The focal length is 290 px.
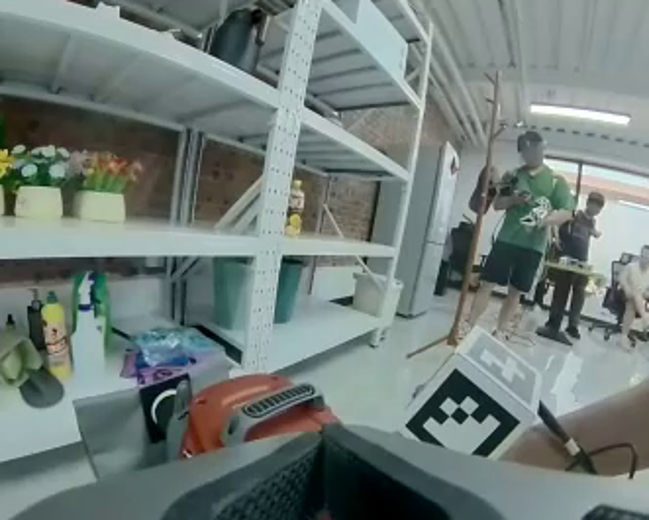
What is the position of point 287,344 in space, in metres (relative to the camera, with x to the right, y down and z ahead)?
(-0.151, 0.341, 1.157)

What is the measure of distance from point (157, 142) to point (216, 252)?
2.499 ft

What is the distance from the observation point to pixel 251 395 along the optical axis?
14.44 inches

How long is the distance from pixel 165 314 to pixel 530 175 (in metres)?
2.512

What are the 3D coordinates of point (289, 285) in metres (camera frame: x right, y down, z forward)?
(-0.160, 0.115, 1.328)

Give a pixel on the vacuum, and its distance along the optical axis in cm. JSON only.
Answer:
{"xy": [248, 413], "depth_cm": 29.4}

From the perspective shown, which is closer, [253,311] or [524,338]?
[253,311]

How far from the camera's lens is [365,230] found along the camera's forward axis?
8.751ft

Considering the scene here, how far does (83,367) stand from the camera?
0.620 meters

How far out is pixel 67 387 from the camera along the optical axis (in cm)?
57.6

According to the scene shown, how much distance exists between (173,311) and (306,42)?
1.175m

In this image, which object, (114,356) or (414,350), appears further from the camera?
(414,350)

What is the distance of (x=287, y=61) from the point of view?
78.5 centimetres

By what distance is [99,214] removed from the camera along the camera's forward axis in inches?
26.84

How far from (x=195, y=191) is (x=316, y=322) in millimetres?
846

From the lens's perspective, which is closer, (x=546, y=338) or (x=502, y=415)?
(x=502, y=415)

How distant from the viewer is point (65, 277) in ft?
2.995

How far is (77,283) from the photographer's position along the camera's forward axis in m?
0.802
